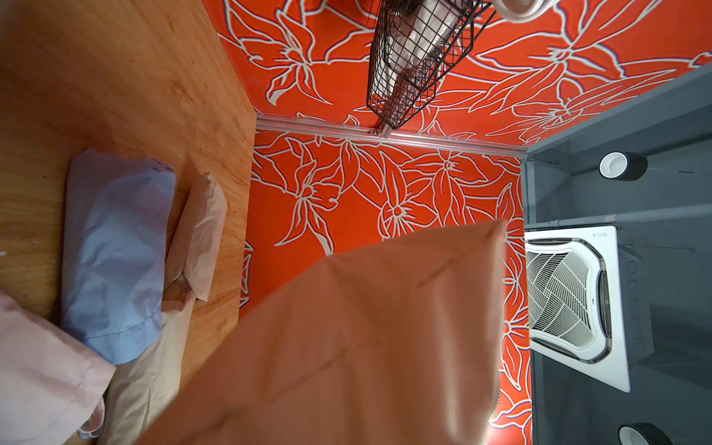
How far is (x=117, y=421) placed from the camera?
0.23 metres

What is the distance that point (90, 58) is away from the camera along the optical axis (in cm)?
20.8

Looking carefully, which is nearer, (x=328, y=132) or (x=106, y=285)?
(x=106, y=285)

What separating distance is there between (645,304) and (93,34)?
259.6 cm

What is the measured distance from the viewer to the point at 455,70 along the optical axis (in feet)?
1.84

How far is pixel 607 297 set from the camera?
1587 mm

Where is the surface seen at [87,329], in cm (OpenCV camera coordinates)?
(-20.8, 8.1, 19.0)

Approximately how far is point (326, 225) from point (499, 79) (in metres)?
0.58

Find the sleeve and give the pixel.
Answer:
(366, 338)

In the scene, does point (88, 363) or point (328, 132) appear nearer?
point (88, 363)

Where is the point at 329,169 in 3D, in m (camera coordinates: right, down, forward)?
(-0.099, -0.142, 0.820)

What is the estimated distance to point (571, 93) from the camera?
2.039 ft

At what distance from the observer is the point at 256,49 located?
51.8 centimetres

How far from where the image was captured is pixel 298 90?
25.53 inches

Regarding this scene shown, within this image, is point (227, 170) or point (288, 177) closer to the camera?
point (227, 170)

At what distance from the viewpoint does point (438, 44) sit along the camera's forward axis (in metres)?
0.28

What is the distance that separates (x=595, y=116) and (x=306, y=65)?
0.81 meters

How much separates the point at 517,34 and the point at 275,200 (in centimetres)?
69.7
